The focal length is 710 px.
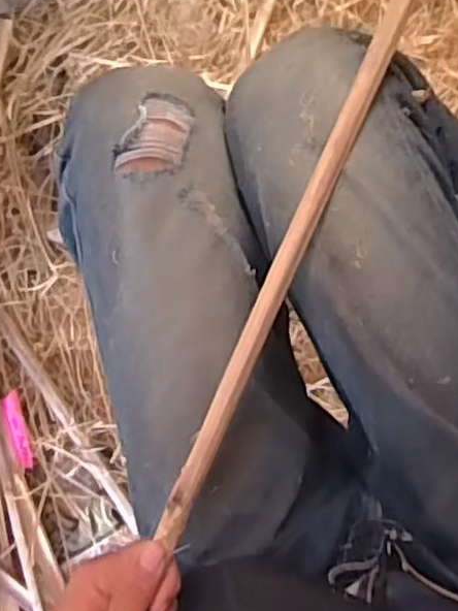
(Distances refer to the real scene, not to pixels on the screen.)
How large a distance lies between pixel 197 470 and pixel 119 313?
117 mm

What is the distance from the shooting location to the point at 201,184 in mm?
458

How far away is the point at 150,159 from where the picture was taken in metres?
0.45

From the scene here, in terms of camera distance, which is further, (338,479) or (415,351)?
(338,479)

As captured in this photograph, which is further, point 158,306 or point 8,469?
point 8,469

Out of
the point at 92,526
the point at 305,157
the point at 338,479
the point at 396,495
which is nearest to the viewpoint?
the point at 305,157

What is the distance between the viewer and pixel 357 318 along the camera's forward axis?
1.430ft

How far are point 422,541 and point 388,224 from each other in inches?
8.47

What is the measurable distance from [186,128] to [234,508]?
25.8cm

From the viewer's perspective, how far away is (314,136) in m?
0.42

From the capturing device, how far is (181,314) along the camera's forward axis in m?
0.46

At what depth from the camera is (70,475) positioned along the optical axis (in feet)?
3.00

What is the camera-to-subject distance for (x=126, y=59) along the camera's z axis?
90.4 cm

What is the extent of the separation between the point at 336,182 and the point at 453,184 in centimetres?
10.7

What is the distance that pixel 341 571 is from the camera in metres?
0.50

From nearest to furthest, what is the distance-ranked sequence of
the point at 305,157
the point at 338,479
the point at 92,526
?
the point at 305,157 < the point at 338,479 < the point at 92,526

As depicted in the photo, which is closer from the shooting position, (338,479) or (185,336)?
(185,336)

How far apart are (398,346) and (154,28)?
0.63 m

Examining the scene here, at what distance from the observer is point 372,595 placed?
0.47 m

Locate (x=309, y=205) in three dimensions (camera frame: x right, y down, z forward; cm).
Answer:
(4.9, -6.0, 42.4)

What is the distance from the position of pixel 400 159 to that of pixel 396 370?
130 millimetres

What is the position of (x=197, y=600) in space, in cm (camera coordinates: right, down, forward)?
(-2.0, 18.9, 46.6)

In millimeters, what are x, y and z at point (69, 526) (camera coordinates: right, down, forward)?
(-200, 278, 917)
